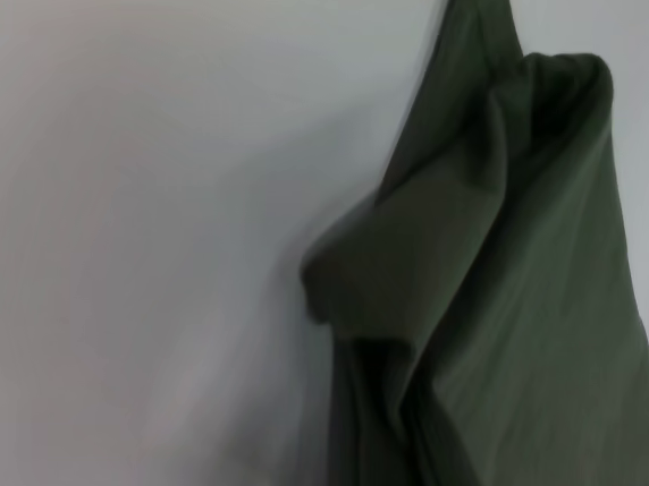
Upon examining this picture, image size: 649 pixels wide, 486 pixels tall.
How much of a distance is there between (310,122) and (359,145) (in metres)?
0.02

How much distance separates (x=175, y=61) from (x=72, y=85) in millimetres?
24

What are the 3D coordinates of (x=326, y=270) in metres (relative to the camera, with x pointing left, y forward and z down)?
(0.000, 0.170, 0.007)

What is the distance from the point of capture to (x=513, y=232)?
0.683 feet

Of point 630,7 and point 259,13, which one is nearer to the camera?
point 259,13

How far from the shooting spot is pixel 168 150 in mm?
135

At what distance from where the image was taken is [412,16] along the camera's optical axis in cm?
20.6

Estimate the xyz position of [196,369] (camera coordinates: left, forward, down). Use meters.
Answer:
(0.027, 0.147, 0.027)

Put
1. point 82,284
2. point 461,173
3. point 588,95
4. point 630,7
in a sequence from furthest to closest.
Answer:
point 630,7 → point 588,95 → point 461,173 → point 82,284

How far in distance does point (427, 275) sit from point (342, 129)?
1.79 inches

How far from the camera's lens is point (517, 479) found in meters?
0.28

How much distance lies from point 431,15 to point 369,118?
0.158 ft

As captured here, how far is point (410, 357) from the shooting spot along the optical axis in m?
0.15

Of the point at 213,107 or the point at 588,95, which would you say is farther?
the point at 588,95

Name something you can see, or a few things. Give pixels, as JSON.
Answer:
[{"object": "held cloth", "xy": [521, 303]}]

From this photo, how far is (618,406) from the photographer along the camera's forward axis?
388mm

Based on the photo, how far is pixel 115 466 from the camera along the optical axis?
13.2 cm

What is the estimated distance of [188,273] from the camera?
142 mm
